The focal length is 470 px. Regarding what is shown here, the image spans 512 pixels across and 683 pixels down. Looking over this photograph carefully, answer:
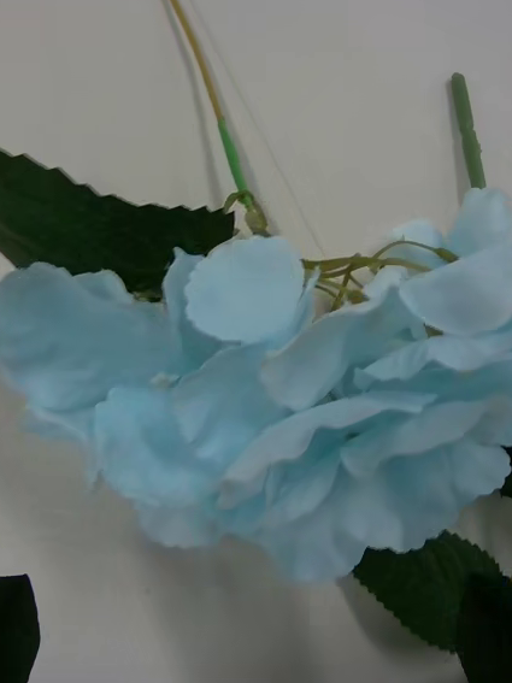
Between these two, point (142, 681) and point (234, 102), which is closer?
point (142, 681)

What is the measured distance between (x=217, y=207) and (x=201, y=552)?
0.416ft

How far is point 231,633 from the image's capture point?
5.90 inches

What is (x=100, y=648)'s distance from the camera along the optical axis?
0.14m

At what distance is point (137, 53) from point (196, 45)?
2.6 centimetres

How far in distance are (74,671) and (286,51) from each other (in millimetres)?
250

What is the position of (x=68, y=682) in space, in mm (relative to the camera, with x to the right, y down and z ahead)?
(-58, 106, 141)

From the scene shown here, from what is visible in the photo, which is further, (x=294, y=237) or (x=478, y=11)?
(x=478, y=11)

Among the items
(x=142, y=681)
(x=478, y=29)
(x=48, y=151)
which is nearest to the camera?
(x=142, y=681)

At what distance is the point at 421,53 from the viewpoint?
21.9 cm

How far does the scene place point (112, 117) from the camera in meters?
0.19

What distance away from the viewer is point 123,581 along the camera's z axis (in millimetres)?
150

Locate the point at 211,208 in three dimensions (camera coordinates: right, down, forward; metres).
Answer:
(-0.017, -0.052, 0.186)

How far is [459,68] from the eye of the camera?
0.720ft

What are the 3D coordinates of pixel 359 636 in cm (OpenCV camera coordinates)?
(3.5, 9.9, 15.4)

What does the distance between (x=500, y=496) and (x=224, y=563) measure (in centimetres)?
10.2

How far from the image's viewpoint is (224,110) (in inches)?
7.82

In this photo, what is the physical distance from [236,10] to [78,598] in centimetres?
24.4

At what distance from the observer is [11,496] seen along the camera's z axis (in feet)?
0.50

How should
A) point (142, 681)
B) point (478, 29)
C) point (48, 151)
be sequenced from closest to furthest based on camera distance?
point (142, 681) → point (48, 151) → point (478, 29)

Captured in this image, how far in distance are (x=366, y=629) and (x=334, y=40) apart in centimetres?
24.0

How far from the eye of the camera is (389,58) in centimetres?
21.6

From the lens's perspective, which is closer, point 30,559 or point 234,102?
point 30,559
